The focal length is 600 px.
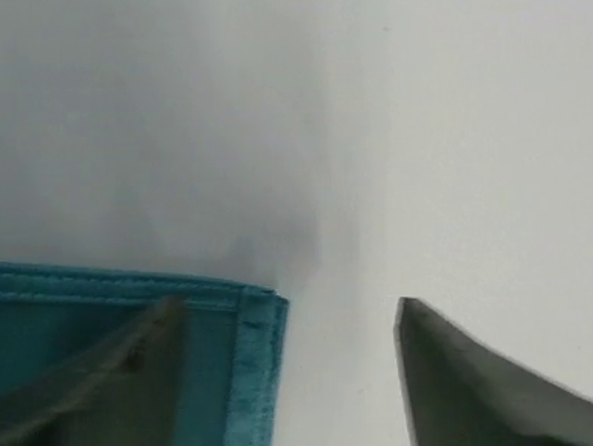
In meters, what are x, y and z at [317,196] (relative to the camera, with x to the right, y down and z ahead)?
(0.006, -0.008, 0.173)

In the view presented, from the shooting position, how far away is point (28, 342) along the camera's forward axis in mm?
133

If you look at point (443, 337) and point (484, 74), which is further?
point (484, 74)

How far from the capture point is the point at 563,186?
0.764ft

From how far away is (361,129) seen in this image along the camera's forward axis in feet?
0.590

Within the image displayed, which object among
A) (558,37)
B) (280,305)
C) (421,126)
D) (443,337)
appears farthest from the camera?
(558,37)

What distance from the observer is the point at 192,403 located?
0.156m

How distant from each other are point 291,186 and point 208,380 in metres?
0.057

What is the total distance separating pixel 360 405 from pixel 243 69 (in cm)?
10.8

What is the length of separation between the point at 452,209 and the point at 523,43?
2.61 inches

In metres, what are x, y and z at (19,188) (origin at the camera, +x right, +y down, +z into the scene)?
(-0.061, -0.008, 0.132)

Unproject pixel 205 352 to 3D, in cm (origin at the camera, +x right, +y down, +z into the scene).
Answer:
(-2.4, 3.4, 15.7)

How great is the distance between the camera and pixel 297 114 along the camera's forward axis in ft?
0.550

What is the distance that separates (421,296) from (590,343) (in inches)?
4.05

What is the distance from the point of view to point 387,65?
18.3 cm

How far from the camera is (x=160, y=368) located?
122mm

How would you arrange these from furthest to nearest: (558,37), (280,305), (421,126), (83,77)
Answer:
(558,37) → (421,126) → (280,305) → (83,77)

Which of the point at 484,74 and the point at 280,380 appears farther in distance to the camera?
the point at 484,74

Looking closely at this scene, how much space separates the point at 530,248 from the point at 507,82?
0.062 m

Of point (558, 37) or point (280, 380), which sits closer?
point (280, 380)

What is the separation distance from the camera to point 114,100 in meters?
0.141

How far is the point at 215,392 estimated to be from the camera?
0.160m

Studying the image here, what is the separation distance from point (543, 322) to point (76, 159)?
0.184 meters
